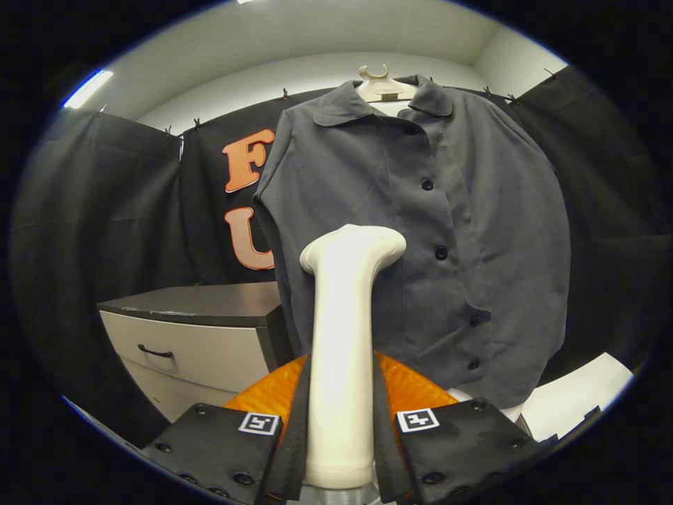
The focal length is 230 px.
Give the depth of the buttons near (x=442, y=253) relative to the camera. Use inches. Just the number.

10.0

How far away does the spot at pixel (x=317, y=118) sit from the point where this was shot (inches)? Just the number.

12.0

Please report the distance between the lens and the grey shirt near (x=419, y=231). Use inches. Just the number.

10.4

